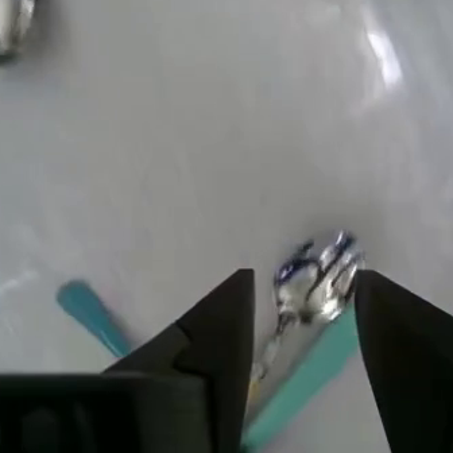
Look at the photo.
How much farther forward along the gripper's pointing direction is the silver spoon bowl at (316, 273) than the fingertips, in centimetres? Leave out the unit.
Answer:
12.3
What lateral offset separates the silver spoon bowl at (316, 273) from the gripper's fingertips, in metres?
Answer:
0.018 right
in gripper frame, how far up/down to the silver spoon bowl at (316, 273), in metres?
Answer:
0.062 down
